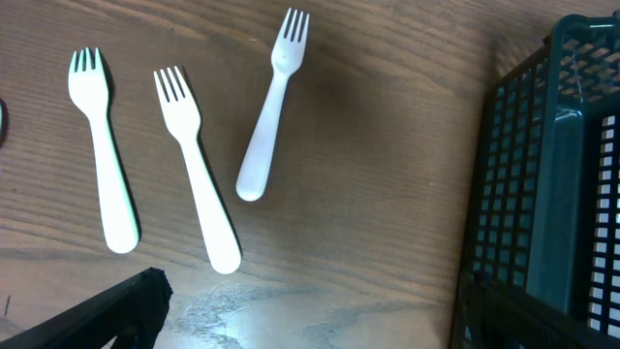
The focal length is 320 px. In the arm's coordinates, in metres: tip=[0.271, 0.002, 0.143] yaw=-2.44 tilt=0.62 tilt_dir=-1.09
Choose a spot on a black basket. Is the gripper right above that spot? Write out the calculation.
Black basket: pixel (541, 241)
Spot straight below the gripper: (281, 246)
Gap right in the image ~ 0.149 m
Gap up in the image ~ 0.008 m
Image right, in the arm's axes = (cos(yaw), sin(yaw)) = (cos(-2.44), sin(-2.44)) = (-0.764, -0.645)
Image up, in the arm's axes = (-sin(yaw), cos(yaw)) = (0.645, -0.764)
Move = gap right * image right + gap up * image up = 0.149 * (-0.764, -0.645) + 0.008 * (0.645, -0.764) = (-0.109, -0.102) m
New position = tip + move = (0.271, 0.002) + (-0.109, -0.102) = (0.162, -0.100) m
Distance to move = sqrt((-0.109)**2 + (-0.102)**2) = 0.149 m
Lined up (within 0.02 m)? 0.149 >= 0.02, so no
